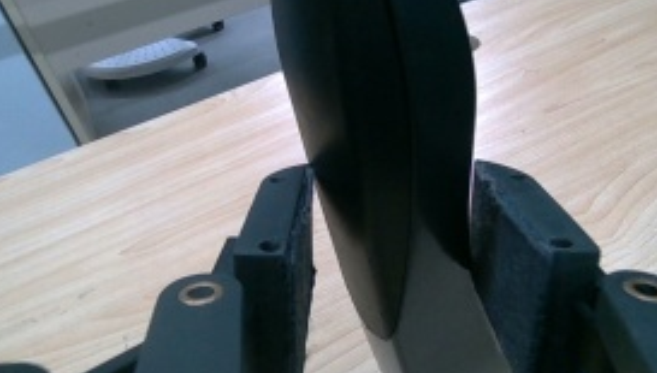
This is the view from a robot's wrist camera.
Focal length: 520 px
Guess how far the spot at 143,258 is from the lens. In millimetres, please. 386
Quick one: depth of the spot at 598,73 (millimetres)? 481
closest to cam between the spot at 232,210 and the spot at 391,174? spot at 391,174
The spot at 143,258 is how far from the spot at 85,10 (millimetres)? 1147
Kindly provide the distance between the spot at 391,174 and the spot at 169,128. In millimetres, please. 472
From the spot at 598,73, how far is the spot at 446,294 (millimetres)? 467
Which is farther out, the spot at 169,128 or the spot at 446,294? spot at 169,128
